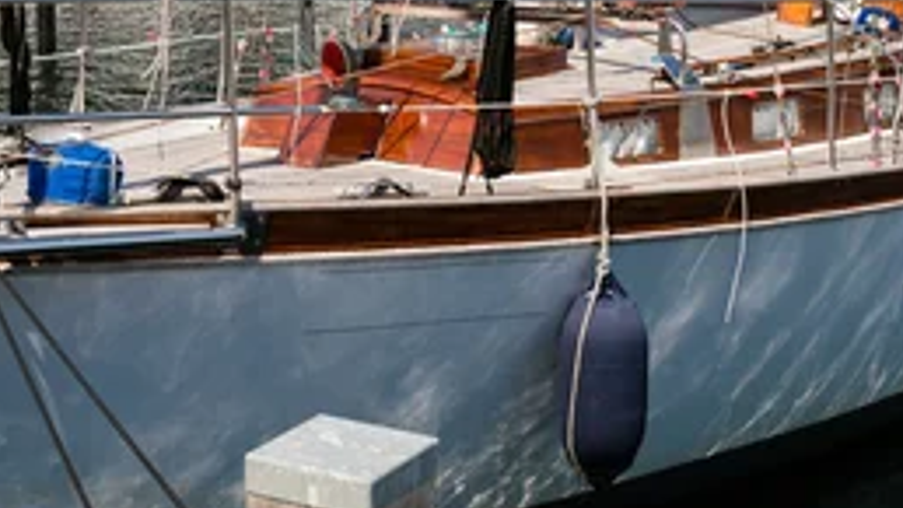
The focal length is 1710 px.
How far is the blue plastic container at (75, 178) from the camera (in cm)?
689.1
